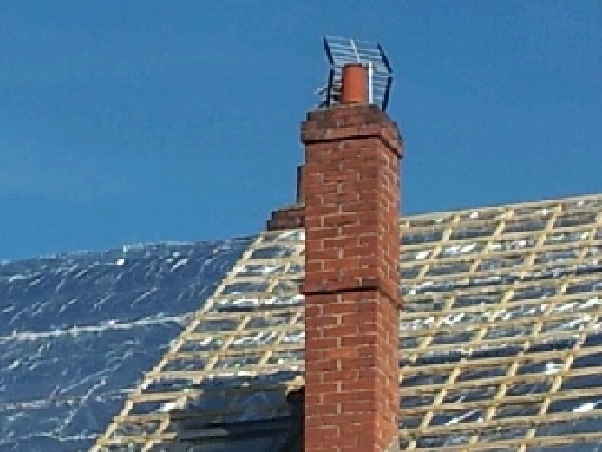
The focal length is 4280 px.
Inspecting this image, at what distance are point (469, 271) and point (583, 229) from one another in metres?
0.95

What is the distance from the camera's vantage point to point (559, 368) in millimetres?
27129

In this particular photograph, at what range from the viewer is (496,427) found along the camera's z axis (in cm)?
2625

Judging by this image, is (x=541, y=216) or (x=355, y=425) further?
(x=541, y=216)

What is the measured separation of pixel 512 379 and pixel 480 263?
3.79 meters

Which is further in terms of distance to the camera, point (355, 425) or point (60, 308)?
point (60, 308)

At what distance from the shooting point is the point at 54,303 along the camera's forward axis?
34411 mm

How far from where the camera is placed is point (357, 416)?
2622cm

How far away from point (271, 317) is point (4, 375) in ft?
8.59

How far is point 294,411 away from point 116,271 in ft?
23.9

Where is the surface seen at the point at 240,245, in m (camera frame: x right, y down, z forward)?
(-0.48, 0.16, 34.00)

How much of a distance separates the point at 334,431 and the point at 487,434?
0.94m

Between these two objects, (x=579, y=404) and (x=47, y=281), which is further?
(x=47, y=281)

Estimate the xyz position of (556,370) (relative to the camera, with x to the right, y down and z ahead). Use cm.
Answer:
(162, 91, 2714)

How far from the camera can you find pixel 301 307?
3093cm

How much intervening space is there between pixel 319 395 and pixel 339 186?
1931 millimetres

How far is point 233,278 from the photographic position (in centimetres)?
3273

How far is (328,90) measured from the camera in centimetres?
3066

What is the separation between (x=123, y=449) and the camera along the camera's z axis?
2836 centimetres

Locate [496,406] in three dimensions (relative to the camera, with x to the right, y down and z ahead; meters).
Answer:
(1.22, 1.13, 26.82)

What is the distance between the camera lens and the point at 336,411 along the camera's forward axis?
26.4 m
